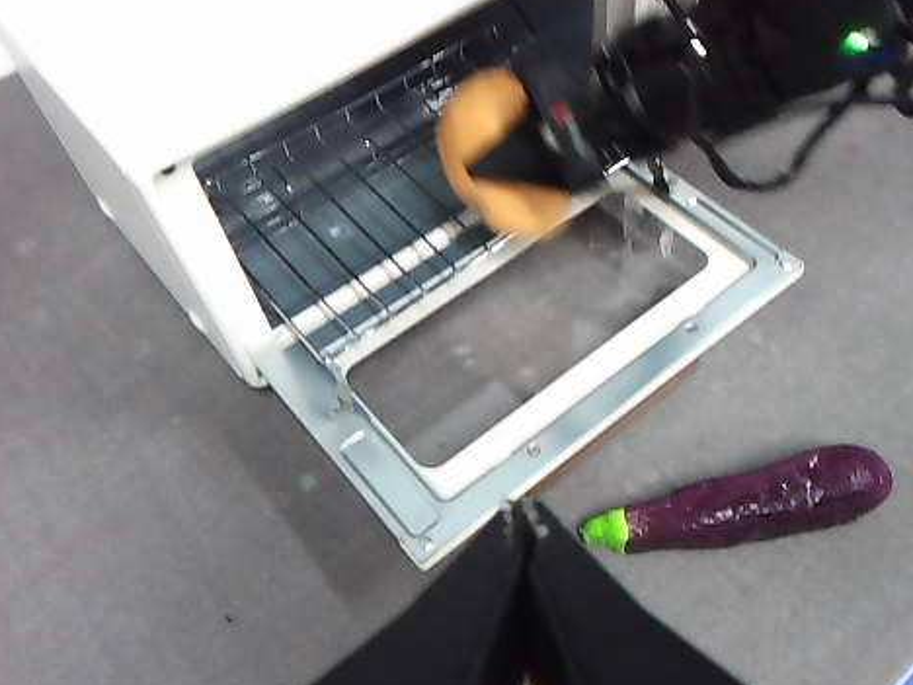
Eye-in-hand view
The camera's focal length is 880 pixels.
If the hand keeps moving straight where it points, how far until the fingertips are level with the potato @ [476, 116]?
366 millimetres
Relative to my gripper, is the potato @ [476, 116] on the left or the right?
Left
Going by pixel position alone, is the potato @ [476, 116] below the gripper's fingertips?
No
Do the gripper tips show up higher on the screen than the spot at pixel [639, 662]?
Yes
